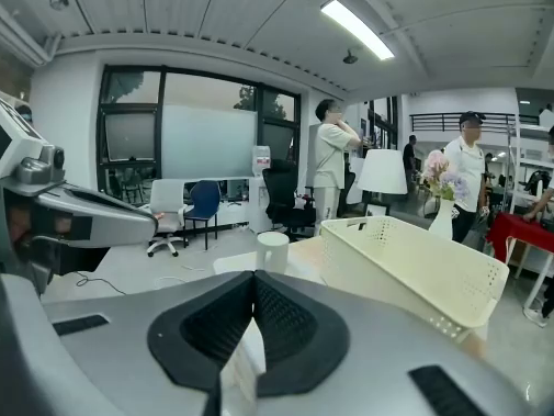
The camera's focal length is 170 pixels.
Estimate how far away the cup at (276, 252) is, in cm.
41.1
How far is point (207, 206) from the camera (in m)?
2.182
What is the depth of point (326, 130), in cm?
146.5
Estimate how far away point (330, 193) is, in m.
1.541
